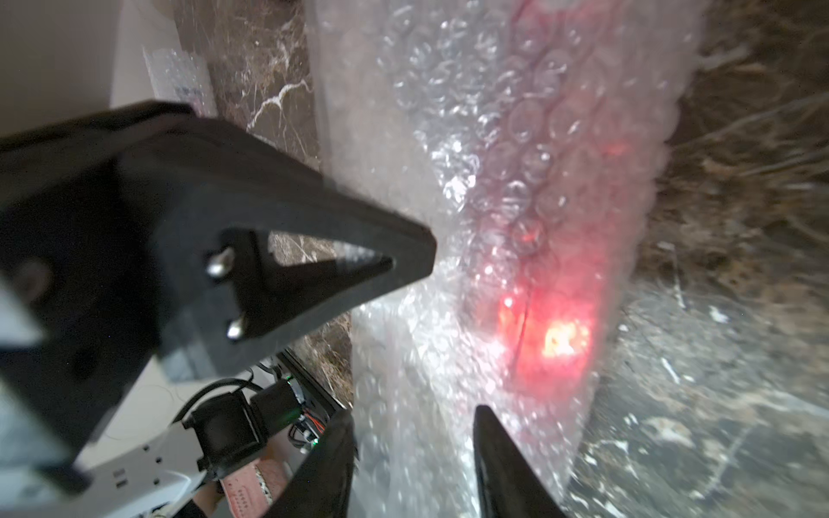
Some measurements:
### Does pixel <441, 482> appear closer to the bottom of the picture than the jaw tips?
yes

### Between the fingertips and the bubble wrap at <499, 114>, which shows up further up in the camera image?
the bubble wrap at <499, 114>

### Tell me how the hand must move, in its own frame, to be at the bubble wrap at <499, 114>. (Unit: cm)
3.8 cm to the right, 8.3 cm up and 8.3 cm forward

